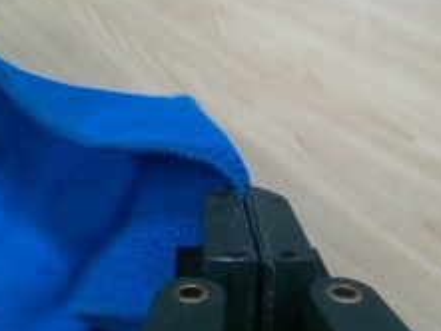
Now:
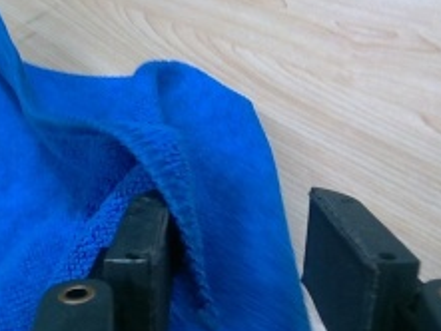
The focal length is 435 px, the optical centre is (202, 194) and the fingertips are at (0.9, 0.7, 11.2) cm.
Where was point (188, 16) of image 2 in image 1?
[137, 23]
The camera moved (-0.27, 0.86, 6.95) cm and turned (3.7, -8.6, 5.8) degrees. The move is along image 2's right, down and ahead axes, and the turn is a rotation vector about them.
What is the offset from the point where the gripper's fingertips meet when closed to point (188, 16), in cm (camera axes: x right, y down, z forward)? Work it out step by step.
Same point in image 1: (137, 23)
Lens distortion: small
Without the rotation = (137, 23) rotated by (-3.7, 8.6, -5.8) degrees = (188, 61)
Disparity in y = 61 - 16 = 45 px
Pixels from centre = 61 - 194 = -133 px
Depth = (focal length * move down - pixels from centre * move ahead) / disparity = (435 * 0.86 - (-133) * 6.95) / 45 = (374.1 - (-924.35)) / 45 = 1298.45 / 45 = 28.9 cm
Right of the camera = (x - centre x) * depth / focal length = (188 - 202) * 28.9 / 435 = -0.9 cm
Down from the camera = (y - centre y) * depth / focal length = (16 - 194) * 28.9 / 435 = -11.8 cm
From the fingertips = (right, down, depth) - fingertips = (-0.9, -11.8, 28.9) - (0.9, 0.7, 11.2) = (-1.8, -12.5, 17.7) cm
Would closing now pinch that exact spot? no
